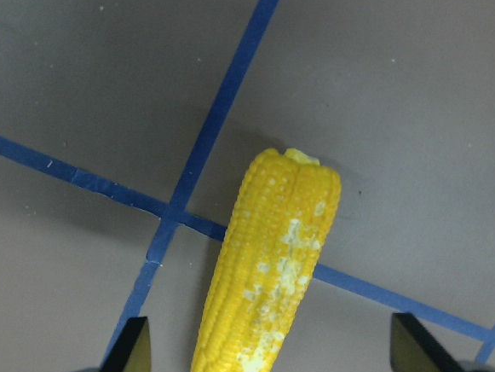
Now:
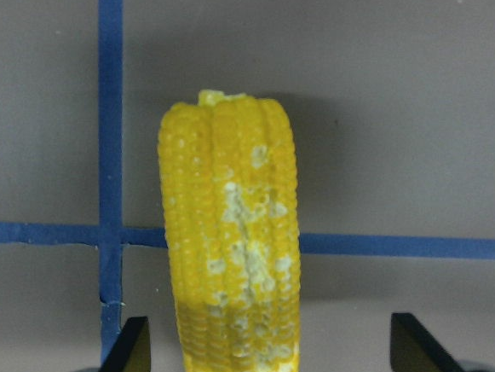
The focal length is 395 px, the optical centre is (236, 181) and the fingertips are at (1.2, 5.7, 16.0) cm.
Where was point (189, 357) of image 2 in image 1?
[213, 319]
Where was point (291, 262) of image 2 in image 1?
[307, 280]
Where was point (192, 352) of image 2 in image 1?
[217, 317]
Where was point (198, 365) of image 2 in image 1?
[219, 328]
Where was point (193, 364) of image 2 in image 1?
[214, 326]
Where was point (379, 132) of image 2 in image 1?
[384, 210]
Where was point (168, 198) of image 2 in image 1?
[244, 210]
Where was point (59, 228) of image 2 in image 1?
[138, 195]
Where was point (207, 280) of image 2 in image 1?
[253, 274]
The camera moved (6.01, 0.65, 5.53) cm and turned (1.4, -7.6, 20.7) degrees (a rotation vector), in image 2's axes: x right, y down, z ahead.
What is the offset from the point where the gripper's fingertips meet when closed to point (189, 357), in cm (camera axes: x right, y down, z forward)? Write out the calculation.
Same point in image 1: (213, 319)
Lens distortion: small
With the camera's turn undone = (213, 319) rotated by (-1.4, 7.6, -20.7) degrees = (317, 321)
Shift in x = 317 - 189 = 128 px
Pixels from centre = 317 - 236 = 81 px
Depth = (focal length * move right - pixels from centre * move ahead) / shift = (395 * 6.01 - 81 * 5.53) / 128 = (2373.95 - 447.93) / 128 = 1926.02 / 128 = 15.0 cm
Right of the camera = (x - centre x) * depth / focal length = (189 - 236) * 15.0 / 395 = -1.8 cm
Down from the camera = (y - centre y) * depth / focal length = (357 - 181) * 15.0 / 395 = 6.7 cm
From the fingertips = (right, down, depth) - fingertips = (-1.8, 6.7, 15.0) - (1.2, 5.7, 16.0) = (-3.0, 1.0, -1.0) cm
Between the fingers? maybe
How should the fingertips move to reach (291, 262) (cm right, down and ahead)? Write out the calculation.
Same point in image 1: (307, 280)
Lens distortion: small
With the camera's turn undone = (307, 280) rotated by (-1.4, 7.6, -20.7) degrees = (396, 252)
Shift in x = 396 - 291 = 105 px
Pixels from centre = 396 - 236 = 160 px
Depth = (focal length * move right - pixels from centre * move ahead) / shift = (395 * 6.01 - 160 * 5.53) / 105 = (2373.95 - 884.8) / 105 = 1489.15 / 105 = 14.2 cm
Right of the camera = (x - centre x) * depth / focal length = (291 - 236) * 14.2 / 395 = 2.0 cm
Down from the camera = (y - centre y) * depth / focal length = (262 - 181) * 14.2 / 395 = 2.9 cm
From the fingertips = (right, down, depth) - fingertips = (2.0, 2.9, 14.2) - (1.2, 5.7, 16.0) = (0.8, -2.8, -1.8) cm
Between the fingers? no
